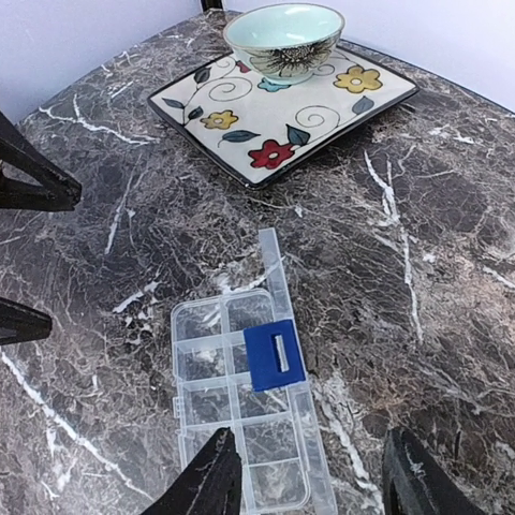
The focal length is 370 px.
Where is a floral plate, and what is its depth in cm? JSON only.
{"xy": [260, 128], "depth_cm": 31.4}
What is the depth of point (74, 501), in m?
0.163
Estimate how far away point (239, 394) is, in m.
0.202
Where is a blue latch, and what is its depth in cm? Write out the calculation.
Location: (276, 367)
Edges: (247, 361), (299, 349)
Apparent size = √((299 - 247)² + (361 - 349)²) = 53 px
Real size ≈ 2.0 cm
Distance from the camera = focal length · real size / apparent size = 370 · 2.0 / 53 = 14.0 cm
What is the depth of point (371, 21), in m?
0.411
